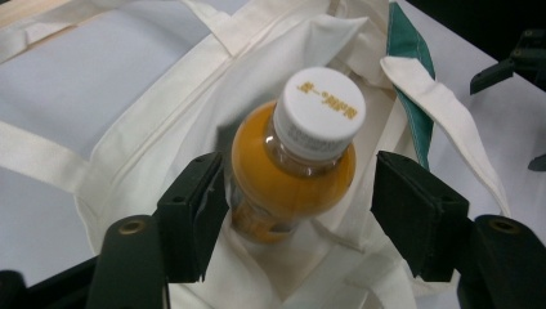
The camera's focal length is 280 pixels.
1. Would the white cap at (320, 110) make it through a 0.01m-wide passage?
no
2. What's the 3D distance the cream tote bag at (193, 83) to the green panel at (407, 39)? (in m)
0.181
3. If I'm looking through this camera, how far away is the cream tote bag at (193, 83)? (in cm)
24.5
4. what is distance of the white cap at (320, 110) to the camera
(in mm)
92
